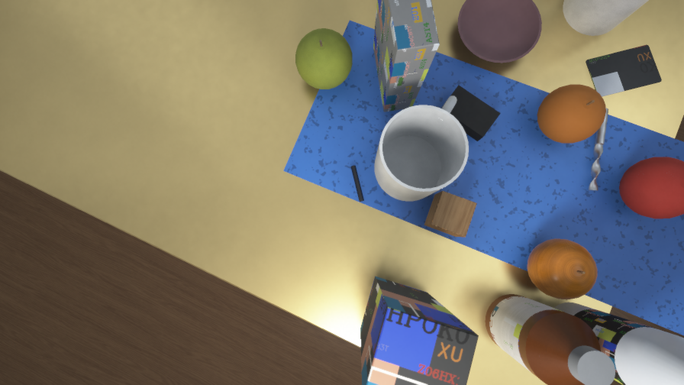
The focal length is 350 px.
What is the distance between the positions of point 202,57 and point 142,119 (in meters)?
0.12

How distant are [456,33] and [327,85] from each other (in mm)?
199

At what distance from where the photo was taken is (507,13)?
475 mm

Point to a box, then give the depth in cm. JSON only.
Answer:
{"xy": [403, 49], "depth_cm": 31.1}

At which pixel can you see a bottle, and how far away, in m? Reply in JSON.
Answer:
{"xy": [548, 342], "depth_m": 0.316}

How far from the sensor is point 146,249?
1.08m

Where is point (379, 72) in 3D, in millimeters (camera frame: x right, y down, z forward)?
(49, -156, 449)

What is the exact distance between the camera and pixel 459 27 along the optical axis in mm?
458

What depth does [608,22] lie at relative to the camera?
44.1 cm

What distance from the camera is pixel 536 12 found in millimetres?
456

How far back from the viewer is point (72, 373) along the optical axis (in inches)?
41.04

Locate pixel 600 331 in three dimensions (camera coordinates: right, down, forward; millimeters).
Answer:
(256, 138, 343)

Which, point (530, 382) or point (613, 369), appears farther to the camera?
point (530, 382)

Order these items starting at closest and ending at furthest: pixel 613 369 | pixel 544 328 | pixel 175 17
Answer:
1. pixel 613 369
2. pixel 544 328
3. pixel 175 17

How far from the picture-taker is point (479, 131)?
439 mm

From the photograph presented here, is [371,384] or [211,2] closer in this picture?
[371,384]

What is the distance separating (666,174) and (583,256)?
5.09 inches

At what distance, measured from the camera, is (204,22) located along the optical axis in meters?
0.50

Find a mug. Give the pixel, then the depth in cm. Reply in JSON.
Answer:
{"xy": [421, 151], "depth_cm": 45.7}
